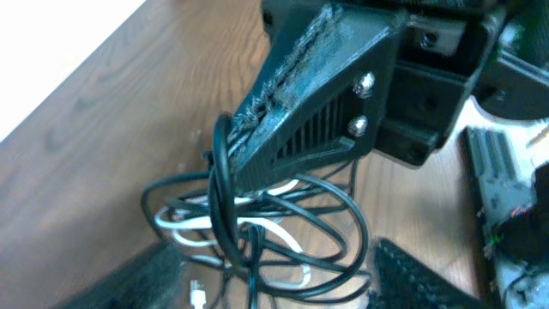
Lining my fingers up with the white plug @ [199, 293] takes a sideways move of 0.090 m left.
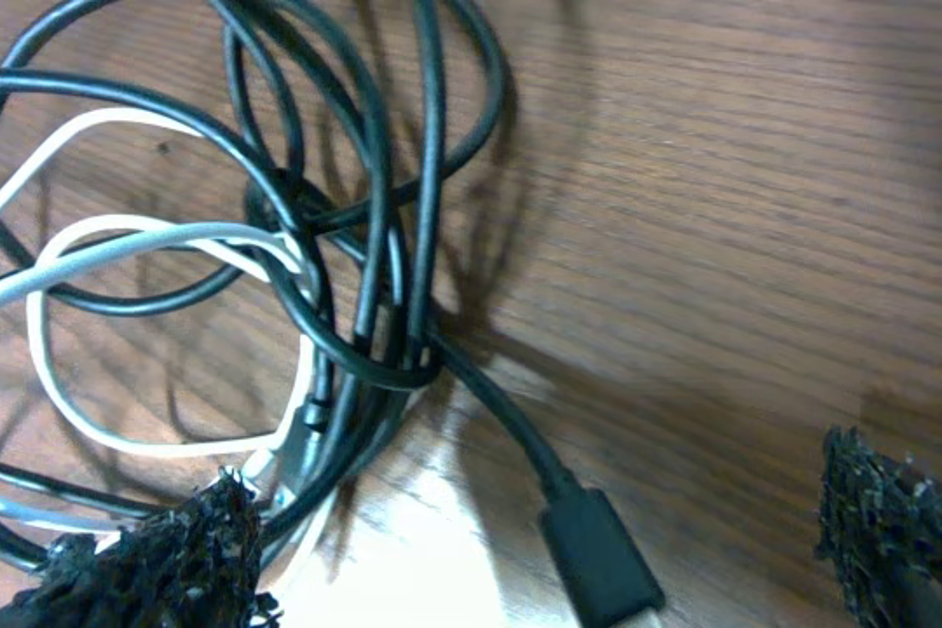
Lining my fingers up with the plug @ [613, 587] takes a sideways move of 0.014 m right.
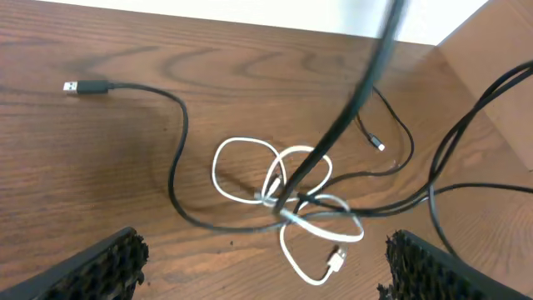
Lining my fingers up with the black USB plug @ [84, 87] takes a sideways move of 0.195 m left.
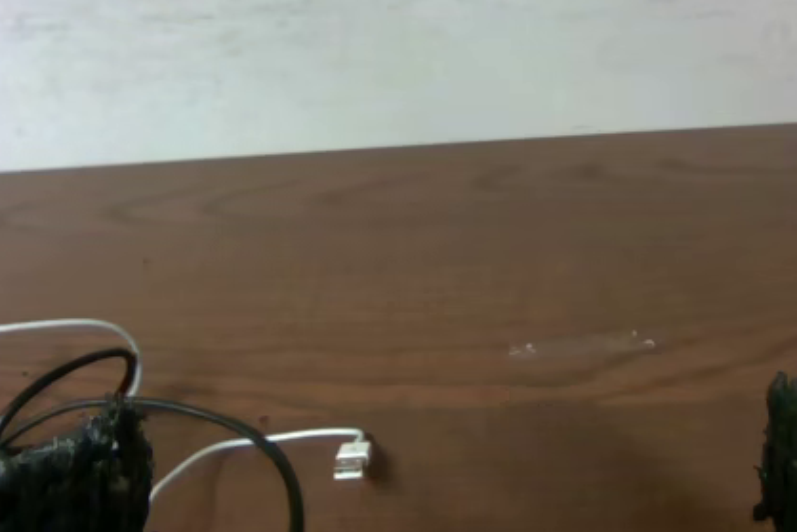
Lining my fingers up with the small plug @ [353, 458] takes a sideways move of 0.044 m left.
